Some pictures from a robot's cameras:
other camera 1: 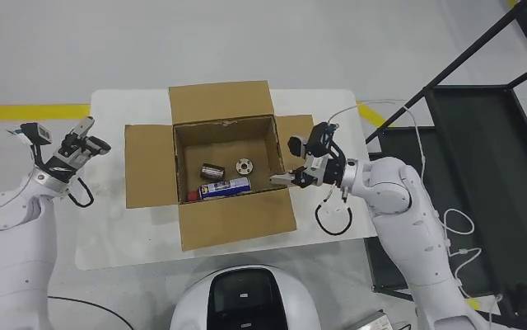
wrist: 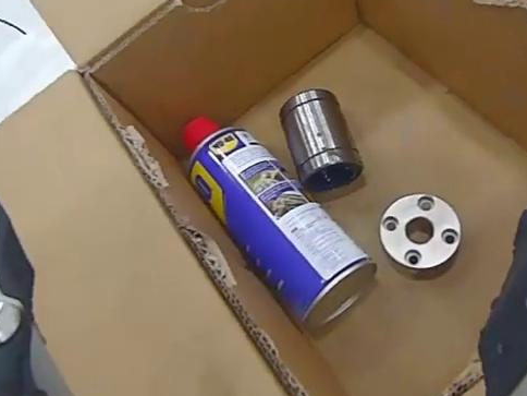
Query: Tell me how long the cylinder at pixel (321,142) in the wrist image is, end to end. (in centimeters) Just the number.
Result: 9.2
